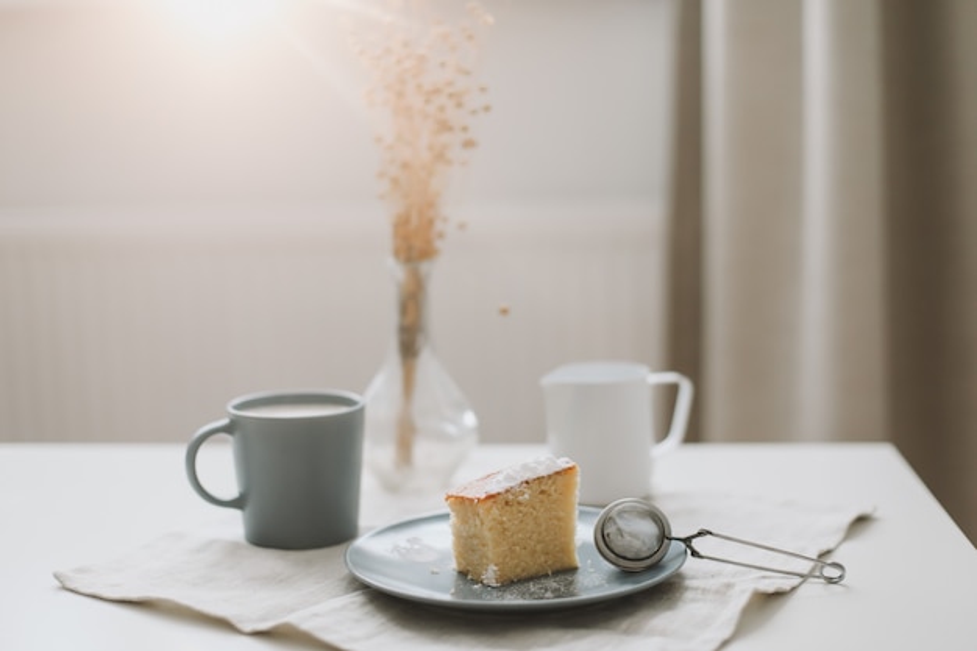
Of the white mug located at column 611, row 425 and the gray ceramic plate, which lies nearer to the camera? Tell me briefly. The gray ceramic plate.
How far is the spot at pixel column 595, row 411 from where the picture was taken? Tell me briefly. About 1.3 meters from the camera.
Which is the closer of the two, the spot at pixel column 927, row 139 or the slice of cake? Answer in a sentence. The slice of cake is the nearer one.
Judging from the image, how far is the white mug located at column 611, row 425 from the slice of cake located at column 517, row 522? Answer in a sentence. I get 0.2 meters.
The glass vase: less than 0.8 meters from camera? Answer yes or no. No.
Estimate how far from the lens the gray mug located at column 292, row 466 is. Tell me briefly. Approximately 1.2 meters.
